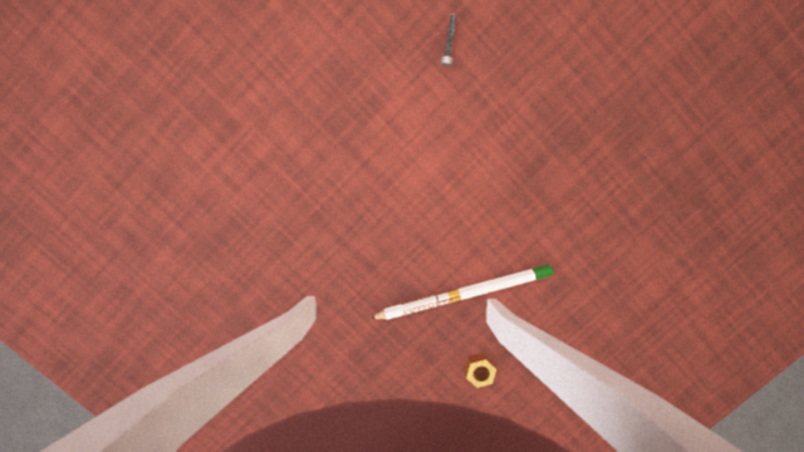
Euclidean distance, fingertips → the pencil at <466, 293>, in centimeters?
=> 9.1 centimeters
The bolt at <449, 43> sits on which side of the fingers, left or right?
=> right
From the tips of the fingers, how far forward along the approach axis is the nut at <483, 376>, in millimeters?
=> 84 millimeters
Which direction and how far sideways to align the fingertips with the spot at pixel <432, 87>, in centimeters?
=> 2.0 centimeters to the right
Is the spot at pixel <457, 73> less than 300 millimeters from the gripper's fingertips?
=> yes
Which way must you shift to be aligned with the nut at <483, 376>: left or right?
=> right
